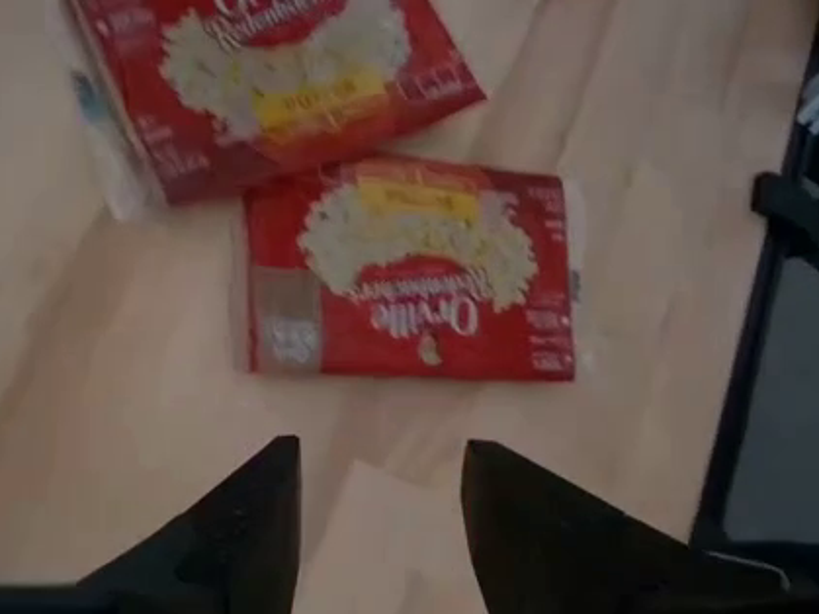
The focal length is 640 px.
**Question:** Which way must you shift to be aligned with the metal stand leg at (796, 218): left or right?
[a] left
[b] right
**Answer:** b

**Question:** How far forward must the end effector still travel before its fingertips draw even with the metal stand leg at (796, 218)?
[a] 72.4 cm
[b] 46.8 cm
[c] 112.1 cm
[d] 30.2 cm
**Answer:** d

